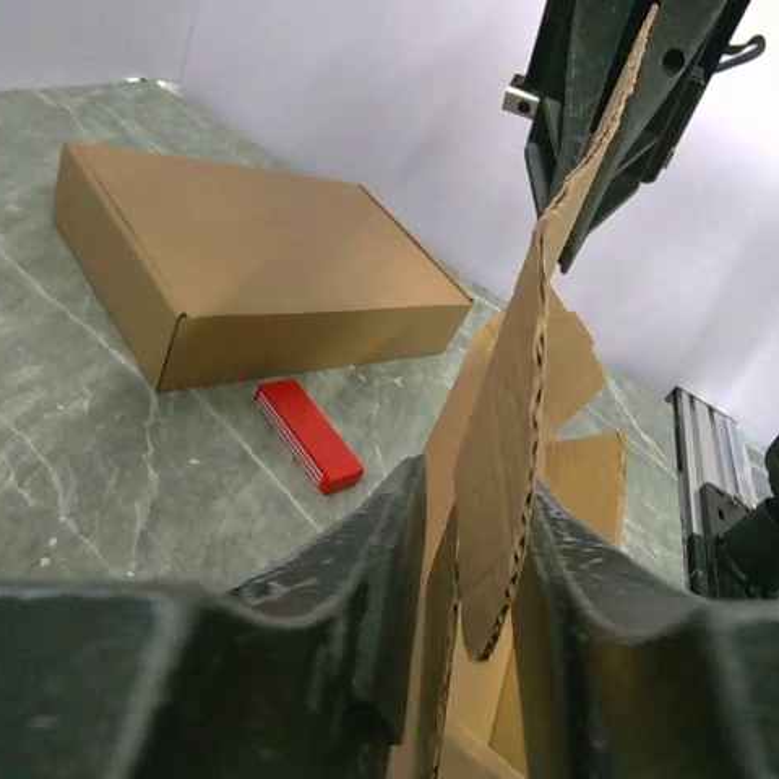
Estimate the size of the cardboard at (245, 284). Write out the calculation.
Physical size ≈ 28.6 cm
Endpoints: (78, 260), (463, 317)
Size in the image = √((463 - 78)² + (317 - 260)²) = 389 px
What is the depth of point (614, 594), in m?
0.076
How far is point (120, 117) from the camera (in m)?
0.613
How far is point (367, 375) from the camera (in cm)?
50.1
